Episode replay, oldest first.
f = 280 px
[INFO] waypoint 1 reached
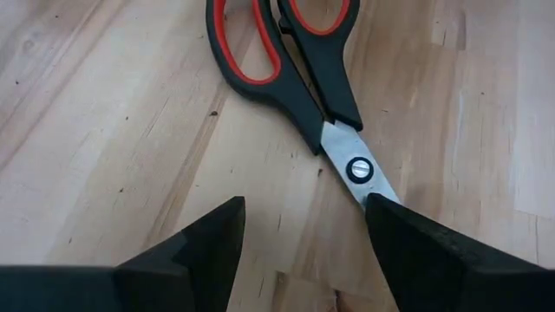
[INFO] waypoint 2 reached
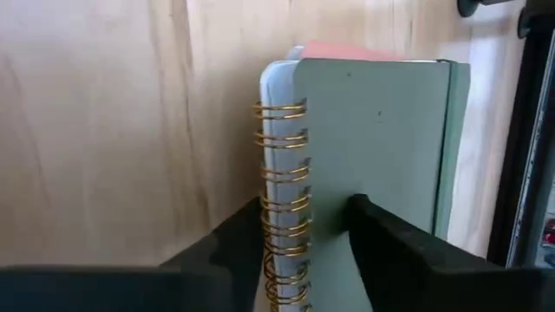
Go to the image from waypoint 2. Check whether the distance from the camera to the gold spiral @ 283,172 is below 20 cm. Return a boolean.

True

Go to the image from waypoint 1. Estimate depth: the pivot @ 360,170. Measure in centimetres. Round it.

The camera is 11 cm from the pivot @ 360,170.

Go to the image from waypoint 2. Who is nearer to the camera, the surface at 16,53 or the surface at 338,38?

The surface at 16,53 is closer to the camera.

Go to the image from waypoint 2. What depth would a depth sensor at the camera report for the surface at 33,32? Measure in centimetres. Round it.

I'd say 7 cm.

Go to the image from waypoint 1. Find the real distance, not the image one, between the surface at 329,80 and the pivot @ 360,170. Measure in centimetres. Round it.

Close to 4 cm.

